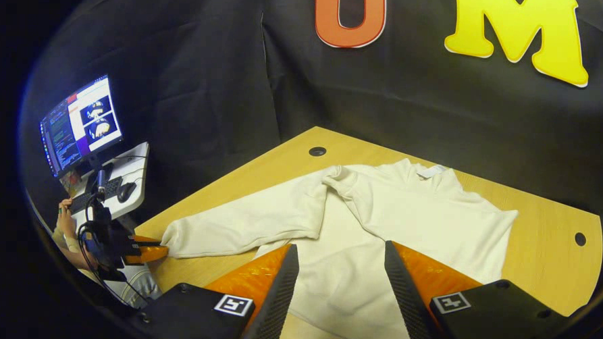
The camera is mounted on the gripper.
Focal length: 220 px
### From where this photo was taken, how far away is the spot at pixel <230, 60>? [cm]
75.8

### More than 24 cm between the camera and the spot at pixel <296, 196>?
yes

### How far is the spot at pixel <457, 27> located from the spot at pixel <408, 94>? [cm]
25.0

### Is the spot at pixel <479, 121> less than 20 cm out from the lens?
no

### When you look at this picture and think about how far things are from the camera, which would you say is nearer, the spot at pixel <457, 27> or the spot at pixel <408, 94>?
spot at pixel <457, 27>

### Give me the depth of the spot at pixel <468, 21>. [cm]
25.3

### How much distance separates the camera from the spot at pixel <484, 211>? [cm]
34.3

